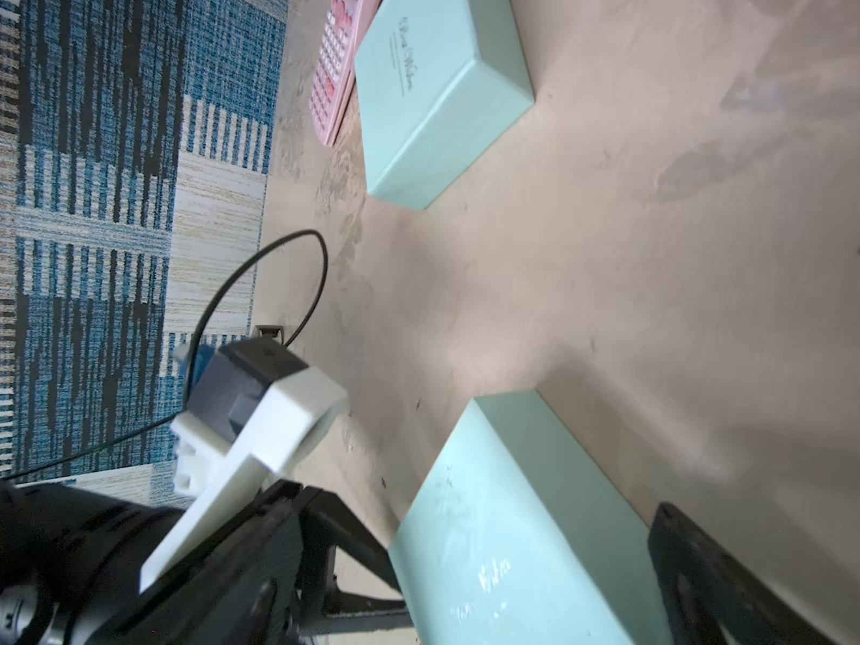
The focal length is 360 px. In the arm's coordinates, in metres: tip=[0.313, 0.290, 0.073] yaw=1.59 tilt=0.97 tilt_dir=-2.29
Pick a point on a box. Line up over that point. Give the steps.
Box: pixel (521, 546)
Spot straight below the gripper: (530, 504)
Gap right in the image ≈ -0.003 m
Gap up in the image ≈ -0.012 m
Image right, in the arm's axes = (cos(yaw), sin(yaw)) = (cos(1.59), sin(1.59)) = (-0.019, 1.000)
Image up, in the arm's axes = (-sin(yaw), cos(yaw)) = (-1.000, -0.019)
Move = gap right × image right + gap up × image up = -0.003 × (-0.019, 1.000) + (-0.012) × (-1.000, -0.019) = (0.012, -0.003) m
Target = tip + move = (0.313, 0.290) + (0.012, -0.003) = (0.325, 0.287) m
Distance to move = √(0.012² + (-0.003)²) = 0.012 m
Lined up before moving (within 0.02 m)? 0.012 < 0.02, so yes
